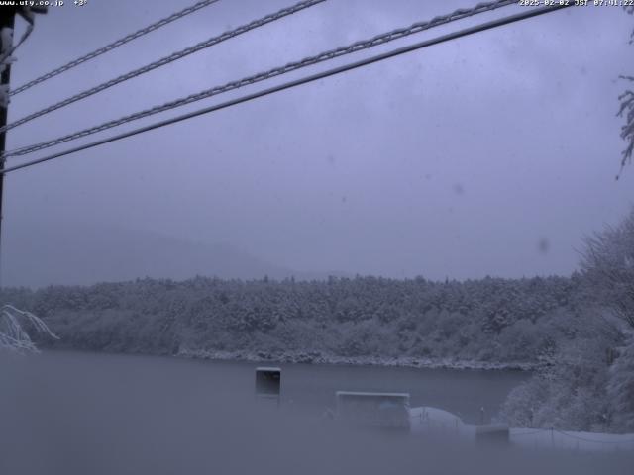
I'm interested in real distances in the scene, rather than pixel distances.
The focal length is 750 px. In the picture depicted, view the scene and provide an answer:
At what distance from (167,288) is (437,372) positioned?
63.9ft

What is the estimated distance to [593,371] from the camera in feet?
72.2

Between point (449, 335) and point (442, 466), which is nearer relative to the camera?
point (442, 466)

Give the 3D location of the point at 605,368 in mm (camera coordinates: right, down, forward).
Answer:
(8149, 3704, 21109)

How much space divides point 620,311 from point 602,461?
1406 cm

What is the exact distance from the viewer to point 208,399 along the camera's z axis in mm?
8000

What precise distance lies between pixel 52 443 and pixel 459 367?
33924mm

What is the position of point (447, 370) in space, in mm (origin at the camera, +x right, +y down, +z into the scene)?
(7015, 7175, 40281)

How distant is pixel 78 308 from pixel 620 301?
15.1m

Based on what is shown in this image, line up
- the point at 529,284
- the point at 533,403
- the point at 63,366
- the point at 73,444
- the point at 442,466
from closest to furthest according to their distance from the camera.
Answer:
the point at 442,466 < the point at 73,444 < the point at 63,366 < the point at 533,403 < the point at 529,284

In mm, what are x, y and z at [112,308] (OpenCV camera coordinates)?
(-6153, 2130, 22500)

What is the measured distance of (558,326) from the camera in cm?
2895

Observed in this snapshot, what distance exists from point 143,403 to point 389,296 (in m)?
35.7

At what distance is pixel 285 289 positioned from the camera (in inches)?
1588

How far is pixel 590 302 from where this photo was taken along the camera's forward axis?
72.6 ft

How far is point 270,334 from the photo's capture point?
116 ft

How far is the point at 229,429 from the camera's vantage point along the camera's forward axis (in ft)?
24.1

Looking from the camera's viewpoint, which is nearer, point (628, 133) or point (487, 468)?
point (487, 468)

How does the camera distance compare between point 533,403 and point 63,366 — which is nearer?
point 63,366

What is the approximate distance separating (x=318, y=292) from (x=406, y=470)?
1406 inches

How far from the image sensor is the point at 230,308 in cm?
3259

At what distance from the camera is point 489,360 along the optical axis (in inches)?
1491

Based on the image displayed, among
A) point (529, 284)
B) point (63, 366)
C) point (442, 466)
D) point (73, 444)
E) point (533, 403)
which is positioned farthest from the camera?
point (529, 284)
